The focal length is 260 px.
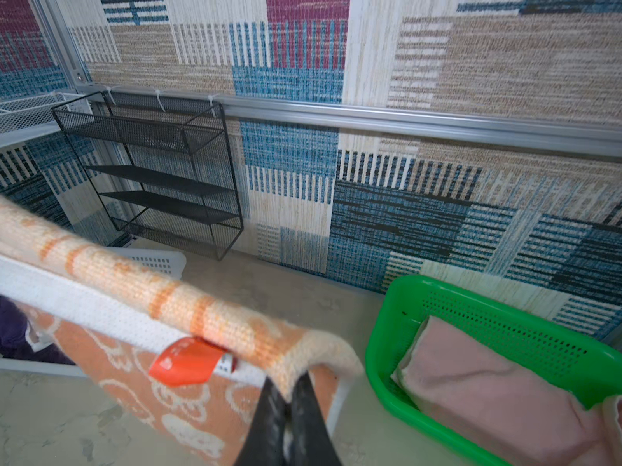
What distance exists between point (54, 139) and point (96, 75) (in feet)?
0.58

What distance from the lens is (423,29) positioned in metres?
0.38

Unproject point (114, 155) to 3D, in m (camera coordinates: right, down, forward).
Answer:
(-0.558, -0.205, 0.691)

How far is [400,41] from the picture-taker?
39.4 centimetres

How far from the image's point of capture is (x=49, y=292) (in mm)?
113

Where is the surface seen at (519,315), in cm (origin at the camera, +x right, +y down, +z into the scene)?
(36.5, 13.7, 50.4)

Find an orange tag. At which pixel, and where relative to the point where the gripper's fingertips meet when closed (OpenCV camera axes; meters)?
(186, 361), offset (-0.035, -0.006, -0.003)

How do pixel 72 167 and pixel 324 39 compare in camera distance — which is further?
pixel 72 167

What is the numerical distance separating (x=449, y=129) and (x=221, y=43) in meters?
0.41

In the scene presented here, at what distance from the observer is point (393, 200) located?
0.55 m

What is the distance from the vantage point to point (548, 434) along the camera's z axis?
17.11 inches

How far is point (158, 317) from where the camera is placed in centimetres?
9.8

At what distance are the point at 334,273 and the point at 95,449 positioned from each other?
0.55 metres

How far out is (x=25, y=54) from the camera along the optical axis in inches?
19.45

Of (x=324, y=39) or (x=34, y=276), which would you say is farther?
(x=324, y=39)

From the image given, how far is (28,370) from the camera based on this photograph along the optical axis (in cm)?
36.4

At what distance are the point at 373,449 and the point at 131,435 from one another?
384mm
